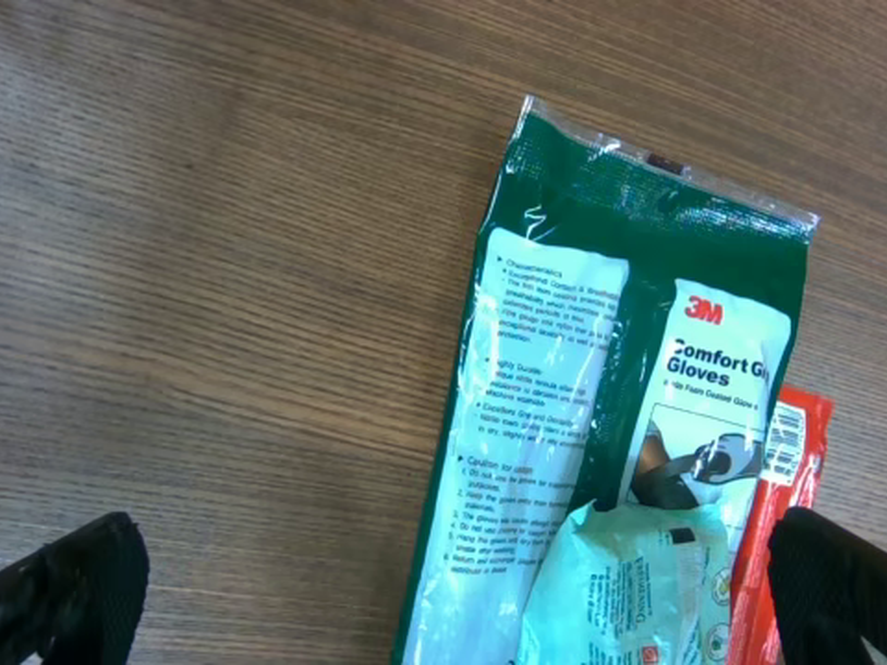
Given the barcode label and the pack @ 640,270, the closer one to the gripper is the pack.
